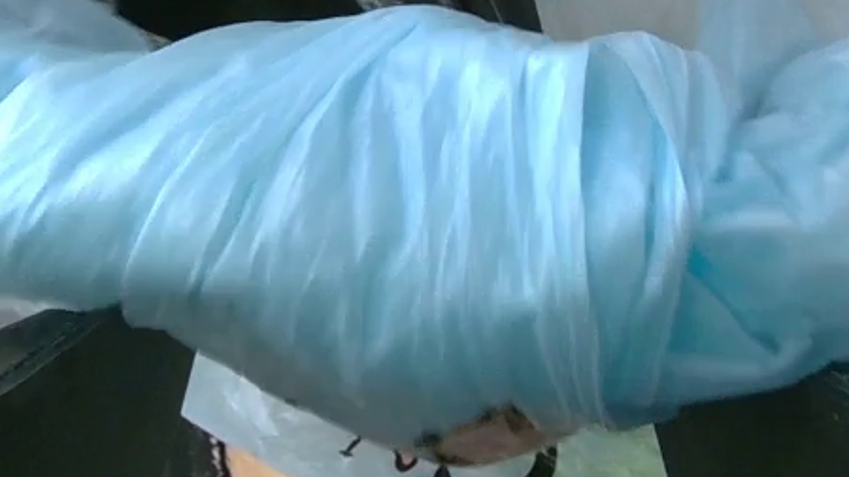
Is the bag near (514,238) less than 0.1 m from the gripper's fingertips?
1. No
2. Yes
2

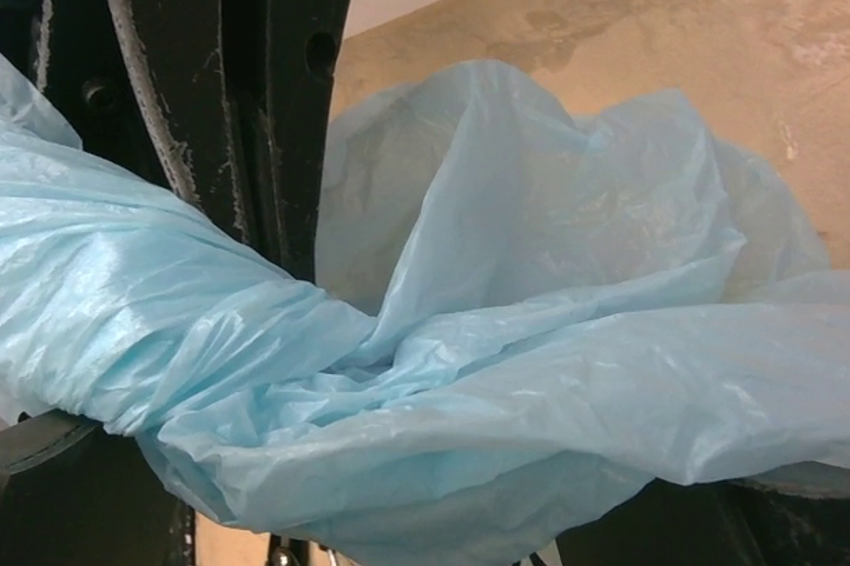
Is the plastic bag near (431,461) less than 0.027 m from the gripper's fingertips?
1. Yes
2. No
2

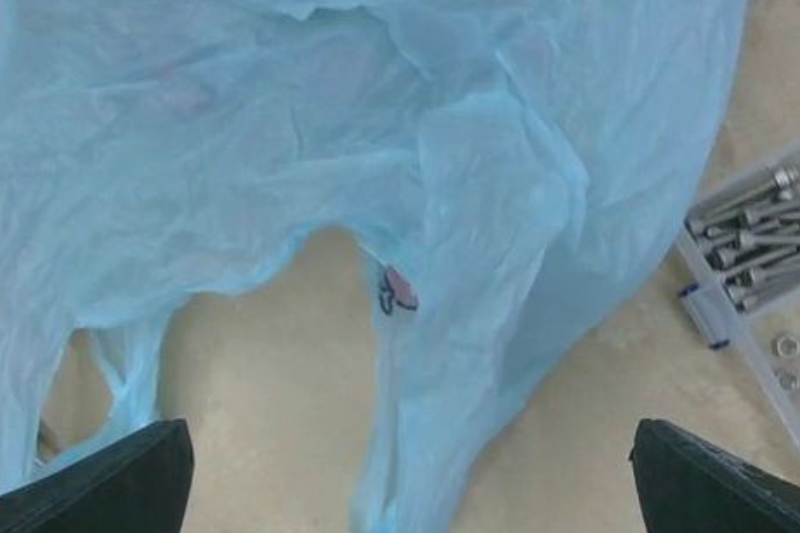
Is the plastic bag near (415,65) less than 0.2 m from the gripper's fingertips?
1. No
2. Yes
2

